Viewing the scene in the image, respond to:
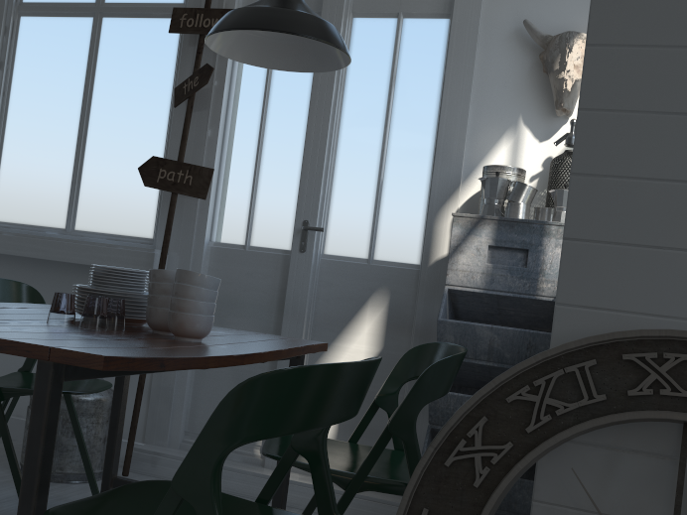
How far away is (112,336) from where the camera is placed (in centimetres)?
249

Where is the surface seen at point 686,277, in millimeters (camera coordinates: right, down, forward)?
(738, 43, 1920)

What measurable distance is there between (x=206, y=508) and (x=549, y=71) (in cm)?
322

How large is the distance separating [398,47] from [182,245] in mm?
1614

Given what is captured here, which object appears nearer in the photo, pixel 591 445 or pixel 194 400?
pixel 591 445

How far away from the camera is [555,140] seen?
4350mm

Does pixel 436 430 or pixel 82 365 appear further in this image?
pixel 436 430

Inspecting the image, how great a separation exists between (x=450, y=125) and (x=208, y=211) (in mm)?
1425

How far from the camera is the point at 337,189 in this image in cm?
475

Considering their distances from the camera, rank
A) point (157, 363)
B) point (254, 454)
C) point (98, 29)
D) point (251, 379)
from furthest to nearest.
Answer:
point (98, 29), point (254, 454), point (157, 363), point (251, 379)

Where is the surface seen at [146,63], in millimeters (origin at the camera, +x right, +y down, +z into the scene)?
(-1168, -1153, 5184)

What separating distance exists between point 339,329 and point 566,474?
109 inches

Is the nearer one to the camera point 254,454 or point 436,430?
point 436,430

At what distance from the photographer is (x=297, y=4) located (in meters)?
3.75

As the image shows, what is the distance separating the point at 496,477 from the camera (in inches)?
75.3

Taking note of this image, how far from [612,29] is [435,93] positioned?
8.66 feet

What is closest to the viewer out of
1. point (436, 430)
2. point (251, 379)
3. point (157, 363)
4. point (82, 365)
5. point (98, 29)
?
point (251, 379)

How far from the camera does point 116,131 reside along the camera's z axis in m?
5.22

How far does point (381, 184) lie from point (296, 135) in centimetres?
57

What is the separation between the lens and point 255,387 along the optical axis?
1.60 metres

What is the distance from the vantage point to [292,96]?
4.88 m

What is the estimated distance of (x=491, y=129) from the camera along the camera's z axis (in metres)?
4.45

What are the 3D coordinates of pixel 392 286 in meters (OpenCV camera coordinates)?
(0.26, 0.15, 4.60)
